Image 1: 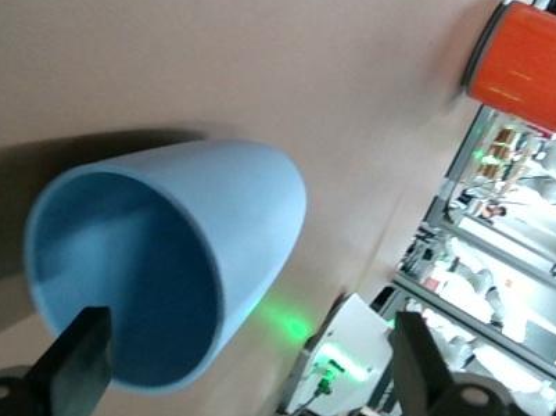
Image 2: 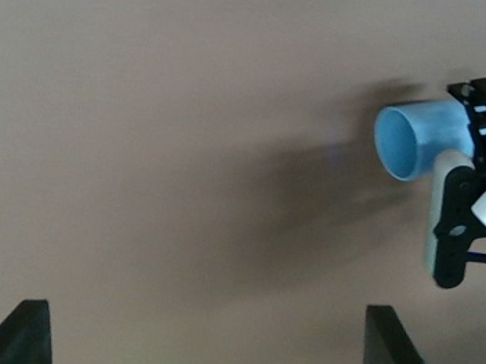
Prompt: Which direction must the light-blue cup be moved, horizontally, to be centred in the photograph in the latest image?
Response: left

